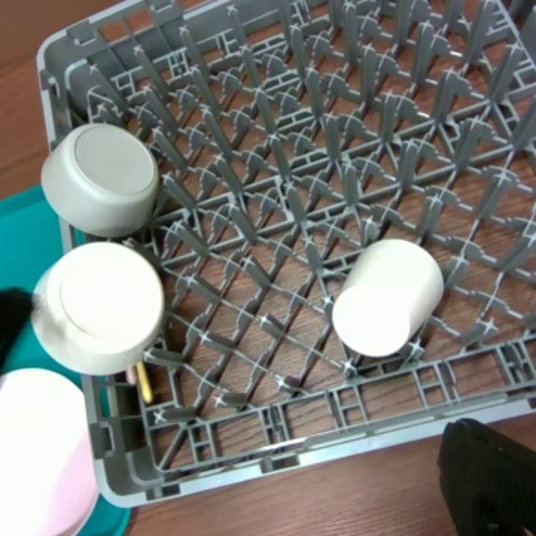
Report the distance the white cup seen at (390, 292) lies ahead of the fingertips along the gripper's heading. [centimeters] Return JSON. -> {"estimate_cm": 23.3}
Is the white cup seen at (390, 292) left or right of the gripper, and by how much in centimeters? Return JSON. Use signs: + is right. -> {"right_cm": 12.4}
